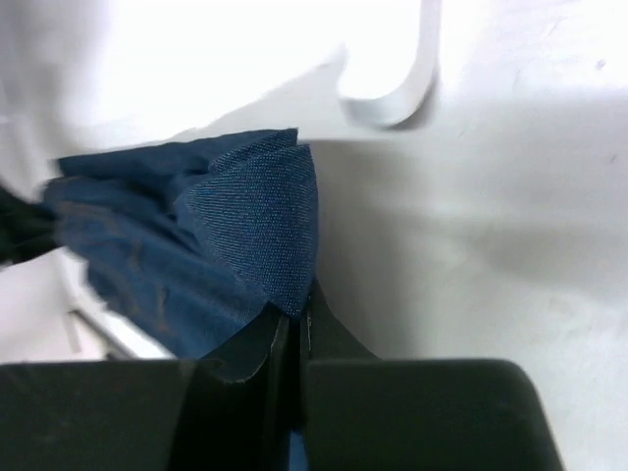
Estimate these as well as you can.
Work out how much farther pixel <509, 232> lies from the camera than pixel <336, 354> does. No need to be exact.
72 millimeters

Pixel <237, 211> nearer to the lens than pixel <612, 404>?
Yes

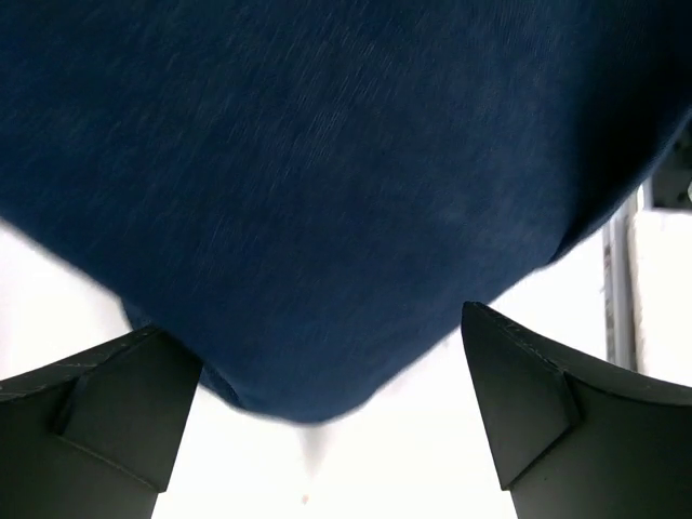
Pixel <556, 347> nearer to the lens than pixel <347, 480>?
Yes

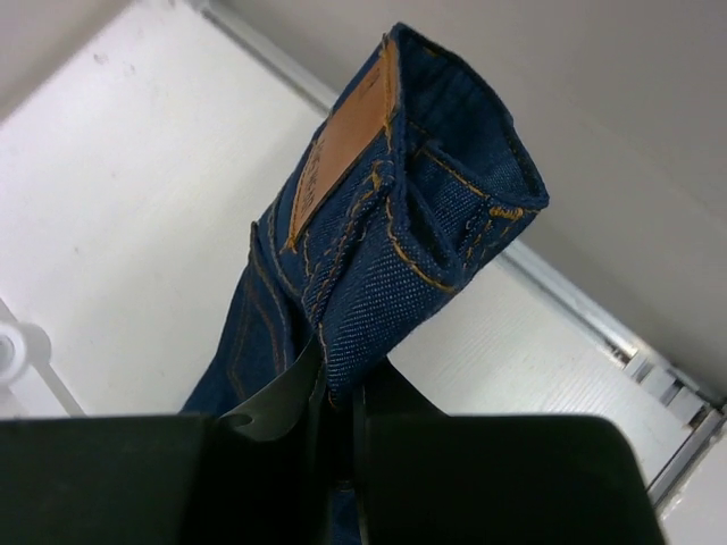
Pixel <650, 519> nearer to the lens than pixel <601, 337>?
Yes

